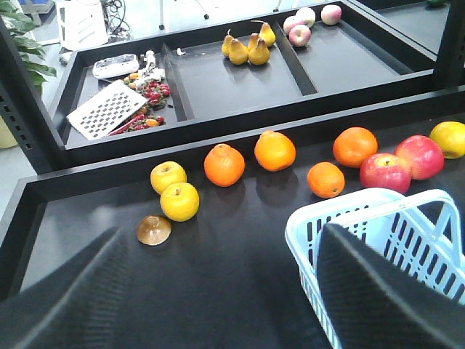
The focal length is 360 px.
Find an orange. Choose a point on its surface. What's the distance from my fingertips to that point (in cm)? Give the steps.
Where the fingertips would meet: at (225, 250), depth ≈ 12.0 cm
Orange: at (356, 145), depth ≈ 77.0 cm
Ahead = object depth − fingertip depth = 77.0 − 12.0 = 65.0 cm
Right of the fingertips ≈ 27.9 cm
Down from the fingertips ≈ -6.2 cm
Distance = √(ahead² + right² + down²) = √(65.0² + 27.9² + (-6.2)²) = 71.0 cm
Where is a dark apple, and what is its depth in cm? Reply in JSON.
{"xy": [383, 170], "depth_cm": 69.2}
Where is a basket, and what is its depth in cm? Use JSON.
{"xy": [441, 259], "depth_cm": 48.7}
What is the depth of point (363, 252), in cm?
9.7
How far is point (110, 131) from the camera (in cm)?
103.8
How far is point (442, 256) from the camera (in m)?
0.483
